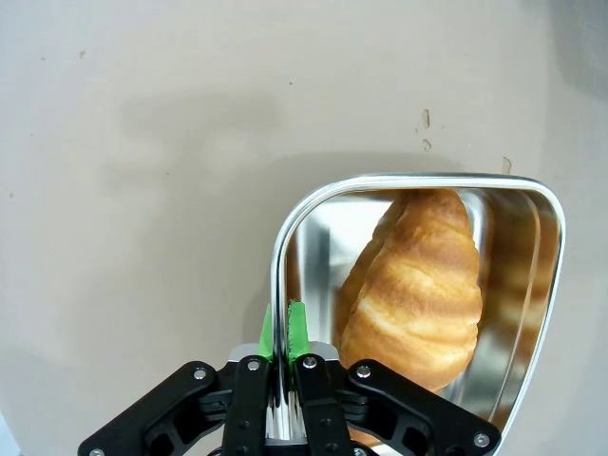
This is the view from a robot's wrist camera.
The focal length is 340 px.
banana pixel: not found
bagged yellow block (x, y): not in this picture
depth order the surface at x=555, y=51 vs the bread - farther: the surface at x=555, y=51
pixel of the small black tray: no small black tray in this image
